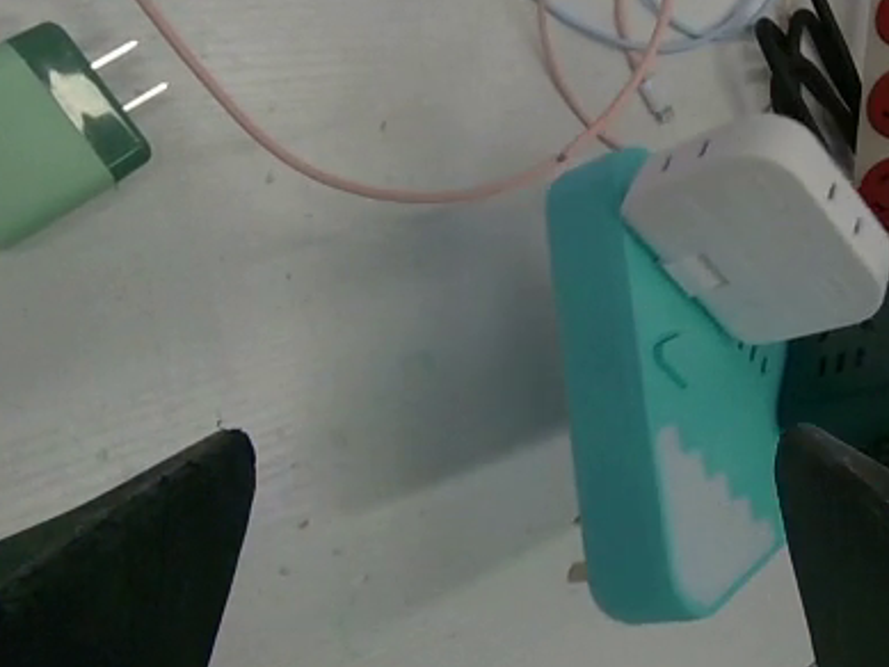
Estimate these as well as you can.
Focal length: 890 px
Query: When the light-blue charger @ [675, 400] and the plug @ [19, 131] are slid together sideways, which edge of the plug makes contact, right or left?
Result: right
Query: From the camera's own point of view, is the plug toward its right or left?
Result: left
Query: Which image half, right or left, should the arm drop a lid in so it is on the other side from the light-blue charger?
Result: left
